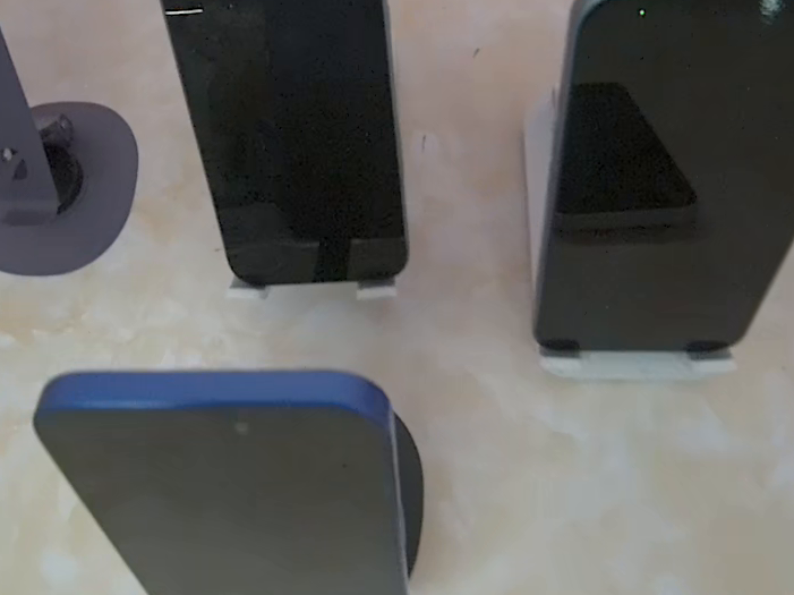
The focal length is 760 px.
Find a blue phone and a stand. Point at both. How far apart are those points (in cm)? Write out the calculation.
Blue phone: pixel (227, 470), depth ≈ 15.5 cm
Stand: pixel (15, 173), depth ≈ 29.6 cm
Gap in the image plane ≈ 11.9 cm
Depth gap = 29.6 - 15.5 = 14.1 cm
Distance = √(gap in the image plane² + depth gap²) = √(11.9² + 14.1²) = 18.5 cm
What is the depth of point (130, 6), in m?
0.388
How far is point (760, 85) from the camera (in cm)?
18.4
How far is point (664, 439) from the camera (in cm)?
27.8
